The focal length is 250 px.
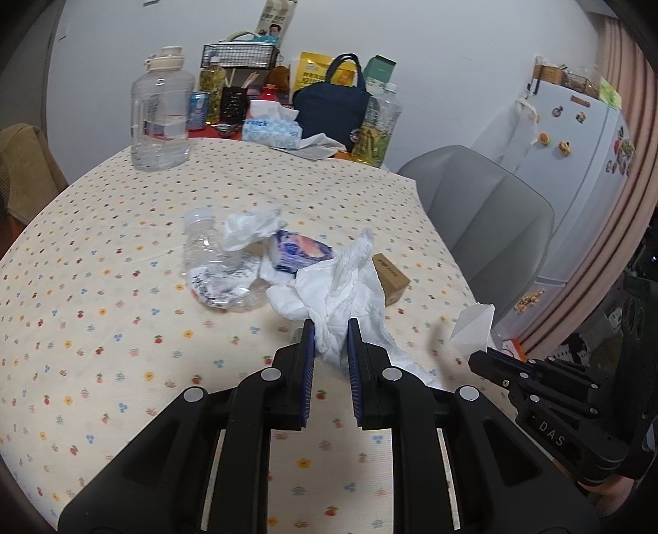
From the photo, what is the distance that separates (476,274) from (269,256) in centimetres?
54.9

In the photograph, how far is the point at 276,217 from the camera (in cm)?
19.5

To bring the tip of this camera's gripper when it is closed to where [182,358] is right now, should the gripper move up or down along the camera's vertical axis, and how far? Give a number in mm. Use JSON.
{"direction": "down", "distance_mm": 34}

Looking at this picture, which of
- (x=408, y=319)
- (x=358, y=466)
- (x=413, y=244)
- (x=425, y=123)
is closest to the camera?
(x=358, y=466)

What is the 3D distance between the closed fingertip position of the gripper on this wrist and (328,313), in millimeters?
9

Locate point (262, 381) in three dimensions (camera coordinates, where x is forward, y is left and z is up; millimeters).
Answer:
(72, 21, -37)

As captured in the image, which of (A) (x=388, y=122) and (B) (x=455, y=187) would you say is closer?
(A) (x=388, y=122)

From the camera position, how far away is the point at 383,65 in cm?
69.4

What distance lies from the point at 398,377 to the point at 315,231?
0.824 feet

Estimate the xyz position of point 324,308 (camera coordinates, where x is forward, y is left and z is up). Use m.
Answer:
(0.132, 0.002, -0.024)

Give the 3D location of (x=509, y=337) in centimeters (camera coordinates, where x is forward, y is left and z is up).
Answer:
(113.4, -103.6, -42.5)

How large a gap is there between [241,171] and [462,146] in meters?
0.616

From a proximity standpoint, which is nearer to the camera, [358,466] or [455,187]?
[358,466]

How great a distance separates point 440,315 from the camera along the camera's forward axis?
256 millimetres

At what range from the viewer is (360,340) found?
0.326 feet

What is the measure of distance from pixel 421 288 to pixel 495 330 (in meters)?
1.078

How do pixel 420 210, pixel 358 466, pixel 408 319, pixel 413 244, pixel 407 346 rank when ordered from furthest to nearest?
pixel 420 210 → pixel 413 244 → pixel 408 319 → pixel 407 346 → pixel 358 466

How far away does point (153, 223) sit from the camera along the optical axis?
0.247 m

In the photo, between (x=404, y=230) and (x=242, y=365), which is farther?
(x=404, y=230)

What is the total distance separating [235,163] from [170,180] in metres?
0.135

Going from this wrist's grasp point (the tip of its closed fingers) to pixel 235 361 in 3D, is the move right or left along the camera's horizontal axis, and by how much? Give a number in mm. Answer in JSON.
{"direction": "left", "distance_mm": 67}

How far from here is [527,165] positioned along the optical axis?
2.692ft

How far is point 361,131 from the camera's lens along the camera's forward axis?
22.72 inches

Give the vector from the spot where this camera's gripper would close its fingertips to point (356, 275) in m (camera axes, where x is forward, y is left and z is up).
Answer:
(0.015, -0.016, 0.028)

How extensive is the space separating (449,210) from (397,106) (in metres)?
0.310

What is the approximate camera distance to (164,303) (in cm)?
17.9

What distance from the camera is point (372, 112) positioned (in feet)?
1.745
